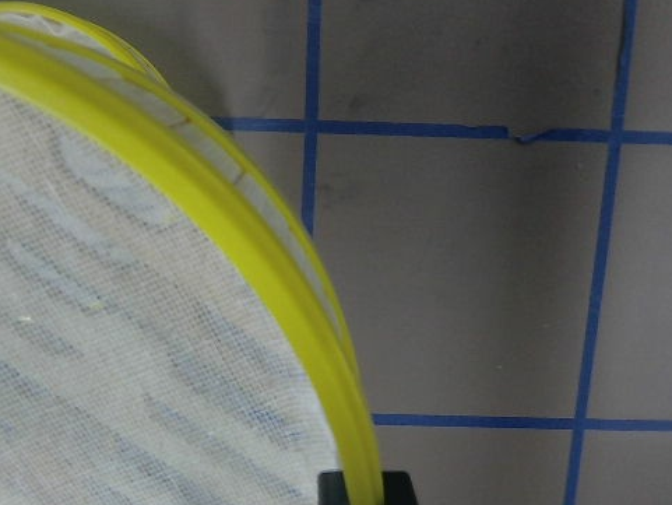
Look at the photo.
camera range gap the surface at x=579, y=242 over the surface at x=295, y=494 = 0.365 m
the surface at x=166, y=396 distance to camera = 0.166 m
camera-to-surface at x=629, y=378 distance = 0.547 m
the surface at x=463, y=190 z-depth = 0.517 m
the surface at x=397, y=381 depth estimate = 0.539 m
